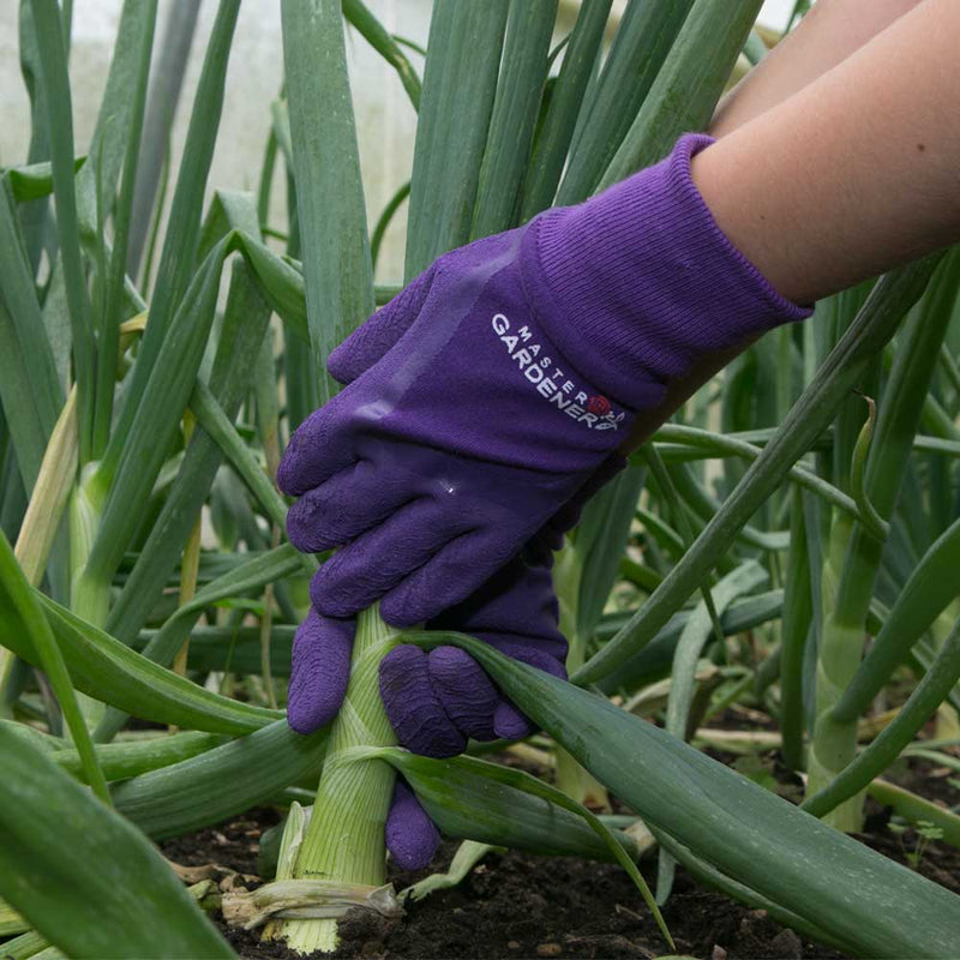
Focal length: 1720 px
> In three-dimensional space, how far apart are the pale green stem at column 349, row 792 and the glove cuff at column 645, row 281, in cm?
Just about 23.5 cm.
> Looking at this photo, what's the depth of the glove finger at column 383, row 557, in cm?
Depth: 67.5 cm.
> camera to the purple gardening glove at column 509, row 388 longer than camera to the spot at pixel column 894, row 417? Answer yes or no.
no
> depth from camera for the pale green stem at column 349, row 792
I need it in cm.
Around 68.7 cm.
